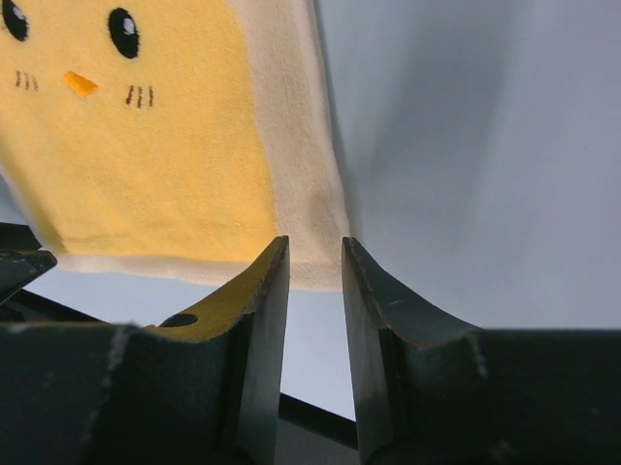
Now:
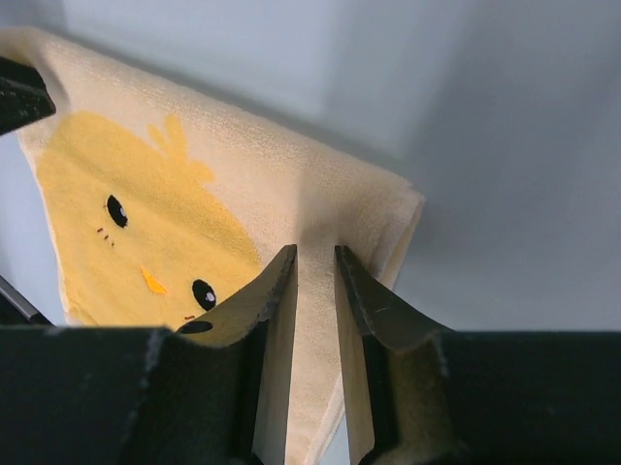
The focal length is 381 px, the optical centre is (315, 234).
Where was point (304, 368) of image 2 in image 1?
[228, 82]
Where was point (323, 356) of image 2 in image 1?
[239, 45]
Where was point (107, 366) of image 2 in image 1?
on the gripper
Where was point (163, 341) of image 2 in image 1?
on the gripper
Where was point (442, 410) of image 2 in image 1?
on the gripper
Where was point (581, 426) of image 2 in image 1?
on the gripper
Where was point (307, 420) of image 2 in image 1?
[255, 162]
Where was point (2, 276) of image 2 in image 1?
out of view
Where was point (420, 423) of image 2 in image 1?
on the gripper
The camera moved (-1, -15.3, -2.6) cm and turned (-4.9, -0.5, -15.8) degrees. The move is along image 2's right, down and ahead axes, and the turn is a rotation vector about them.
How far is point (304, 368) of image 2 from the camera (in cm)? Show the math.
Same point in image 1: (228, 82)
Lens distortion: small
Without the rotation = (228, 82) rotated by (4.9, 0.5, 15.8) degrees = (279, 25)
Disparity in y = 25 - 368 = -343 px
Pixels from centre = 25 - 234 = -209 px
Depth = (focal length · move down - pixels from centre · move ahead) / disparity = (381 · (-15.3) - (-209) · (-2.6)) / (-343) = (-5829.3 - 543.4) / (-343) = -6372.7 / (-343) = 18.6 cm
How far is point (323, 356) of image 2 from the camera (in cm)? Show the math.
Same point in image 1: (239, 45)
Lens distortion: small
Without the rotation = (239, 45) rotated by (4.9, 0.5, 15.8) degrees = (300, -11)
Disparity in y = -11 - 356 = -367 px
Pixels from centre = -11 - 234 = -245 px
Depth = (focal length · move down - pixels from centre · move ahead) / disparity = (381 · (-15.3) - (-245) · (-2.6)) / (-367) = (-5829.3 - 637) / (-367) = -6466.3 / (-367) = 17.6 cm
